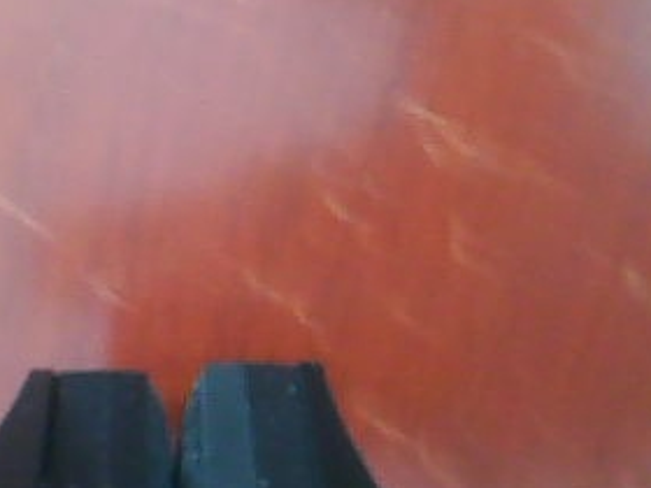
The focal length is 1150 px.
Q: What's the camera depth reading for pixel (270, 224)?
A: approximately 6.2 inches
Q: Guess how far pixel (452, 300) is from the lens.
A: approximately 6.3 inches
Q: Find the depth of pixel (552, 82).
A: approximately 6.1 inches
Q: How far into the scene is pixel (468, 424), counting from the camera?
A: approximately 6.5 inches
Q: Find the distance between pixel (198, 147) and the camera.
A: approximately 6.0 inches
